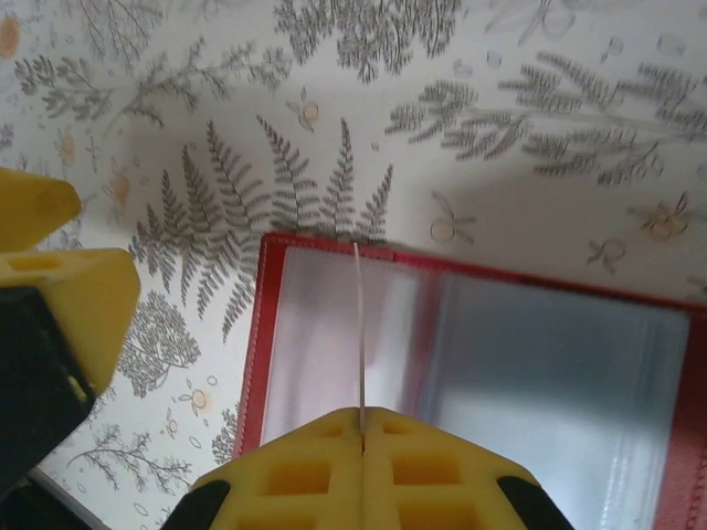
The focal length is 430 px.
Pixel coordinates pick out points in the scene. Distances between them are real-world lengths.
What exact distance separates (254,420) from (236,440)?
17mm

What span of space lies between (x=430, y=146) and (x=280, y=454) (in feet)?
0.377

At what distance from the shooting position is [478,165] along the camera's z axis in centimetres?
14.4

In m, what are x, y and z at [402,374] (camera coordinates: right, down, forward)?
(0.017, 0.040, 0.158)

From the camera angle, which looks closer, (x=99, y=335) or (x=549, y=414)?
(x=99, y=335)

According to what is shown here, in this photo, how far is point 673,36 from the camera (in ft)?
0.386

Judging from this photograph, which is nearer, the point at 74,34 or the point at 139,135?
the point at 139,135

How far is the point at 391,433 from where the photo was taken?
0.261ft

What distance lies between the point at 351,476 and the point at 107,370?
79 millimetres

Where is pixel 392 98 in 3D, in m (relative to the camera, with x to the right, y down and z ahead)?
(0.013, -0.061, 0.158)

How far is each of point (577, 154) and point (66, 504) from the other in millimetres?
340

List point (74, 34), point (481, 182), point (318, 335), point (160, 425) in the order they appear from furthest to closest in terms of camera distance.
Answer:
point (74, 34) > point (160, 425) > point (318, 335) > point (481, 182)

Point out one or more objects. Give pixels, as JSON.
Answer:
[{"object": "credit card", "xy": [361, 332]}]

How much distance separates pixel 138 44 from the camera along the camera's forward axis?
22.4 centimetres

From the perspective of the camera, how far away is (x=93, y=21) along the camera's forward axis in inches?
9.49

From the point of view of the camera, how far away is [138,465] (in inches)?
9.19

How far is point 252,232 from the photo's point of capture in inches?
7.50

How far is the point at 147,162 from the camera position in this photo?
0.730 feet
